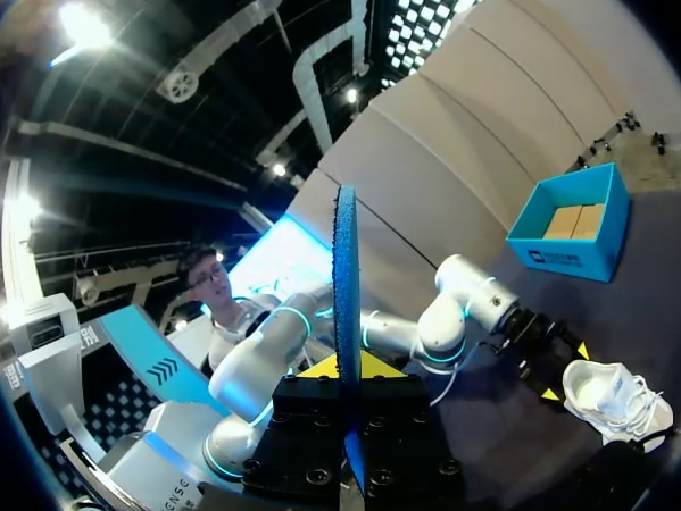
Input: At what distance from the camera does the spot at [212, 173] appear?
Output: 4733 millimetres
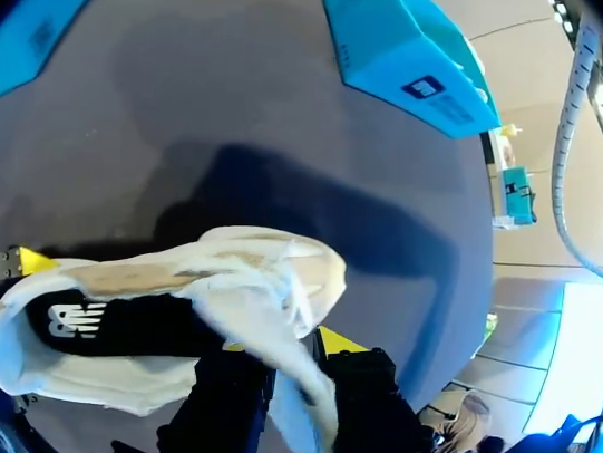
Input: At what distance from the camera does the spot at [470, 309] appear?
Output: 491 millimetres
